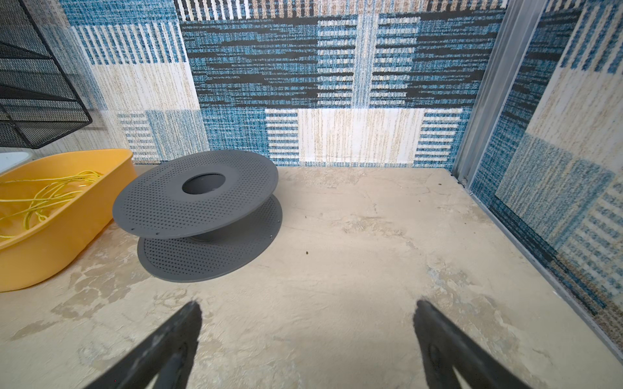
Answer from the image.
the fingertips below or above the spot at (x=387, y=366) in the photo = above
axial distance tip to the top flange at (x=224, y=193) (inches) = 7
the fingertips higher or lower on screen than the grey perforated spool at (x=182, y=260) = lower
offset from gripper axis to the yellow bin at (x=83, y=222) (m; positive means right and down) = [-0.29, 0.07]
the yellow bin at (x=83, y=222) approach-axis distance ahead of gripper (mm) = 176
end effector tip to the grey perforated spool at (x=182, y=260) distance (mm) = 240
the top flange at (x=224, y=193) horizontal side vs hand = left
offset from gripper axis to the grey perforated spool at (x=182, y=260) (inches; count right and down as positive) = [-6, 4]
